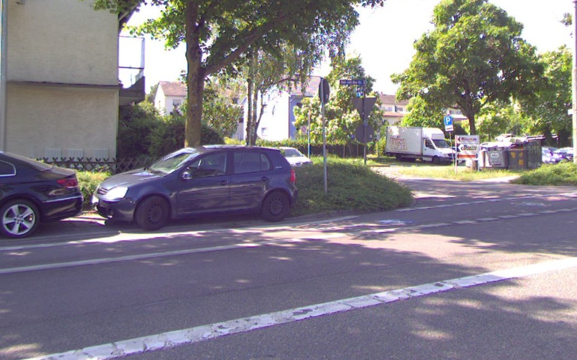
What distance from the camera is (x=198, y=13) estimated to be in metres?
12.9

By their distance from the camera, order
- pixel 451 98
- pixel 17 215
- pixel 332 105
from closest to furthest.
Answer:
pixel 17 215 < pixel 451 98 < pixel 332 105

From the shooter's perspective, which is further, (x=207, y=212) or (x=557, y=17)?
(x=557, y=17)

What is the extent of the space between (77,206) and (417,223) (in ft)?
19.7

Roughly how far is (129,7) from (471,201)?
9.87 m

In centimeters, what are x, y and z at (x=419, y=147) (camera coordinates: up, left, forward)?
(284, -1159, 4598)

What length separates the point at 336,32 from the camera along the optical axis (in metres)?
22.0

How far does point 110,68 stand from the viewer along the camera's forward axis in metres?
17.8

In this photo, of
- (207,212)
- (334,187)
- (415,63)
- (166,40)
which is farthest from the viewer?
(415,63)

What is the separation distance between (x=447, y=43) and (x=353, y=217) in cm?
1799

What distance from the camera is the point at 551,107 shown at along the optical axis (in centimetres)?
6115

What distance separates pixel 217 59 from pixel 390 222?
6.09m

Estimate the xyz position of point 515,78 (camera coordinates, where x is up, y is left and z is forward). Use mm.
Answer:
(5775, -13236, 30354)

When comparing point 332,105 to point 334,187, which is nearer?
point 334,187

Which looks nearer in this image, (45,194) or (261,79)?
(45,194)

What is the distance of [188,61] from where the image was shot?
12.7 meters

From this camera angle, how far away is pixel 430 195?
1532 centimetres

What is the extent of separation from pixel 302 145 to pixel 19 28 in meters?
35.9

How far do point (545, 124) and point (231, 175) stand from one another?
218 ft

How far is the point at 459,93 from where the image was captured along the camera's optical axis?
2989 centimetres

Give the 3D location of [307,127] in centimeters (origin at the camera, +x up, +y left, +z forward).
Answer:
(407, -149, 4133)

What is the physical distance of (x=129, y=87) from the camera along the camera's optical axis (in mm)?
19161

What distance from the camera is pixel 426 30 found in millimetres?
28568
